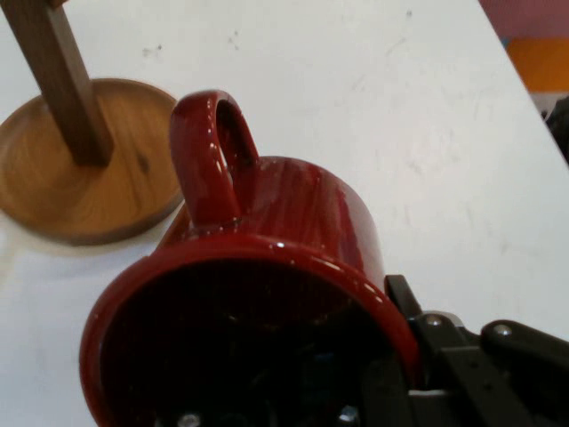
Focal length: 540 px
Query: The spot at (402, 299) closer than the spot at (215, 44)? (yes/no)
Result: yes
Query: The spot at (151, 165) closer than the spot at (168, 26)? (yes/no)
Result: yes
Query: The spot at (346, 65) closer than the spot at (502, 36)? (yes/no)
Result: yes
